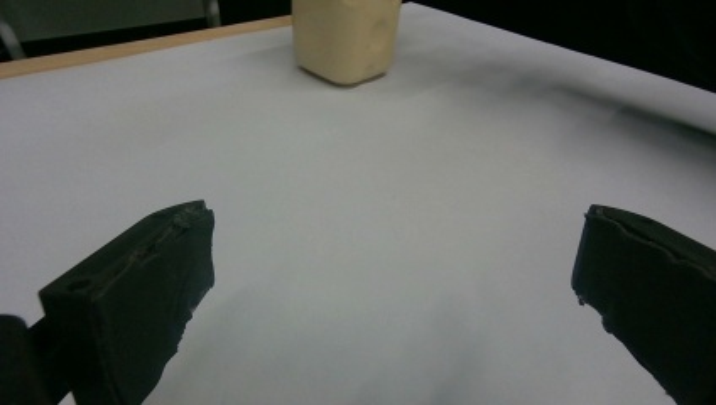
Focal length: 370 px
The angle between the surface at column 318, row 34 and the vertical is 4 degrees.
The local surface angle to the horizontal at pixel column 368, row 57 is 88 degrees.
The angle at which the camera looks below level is 41 degrees.
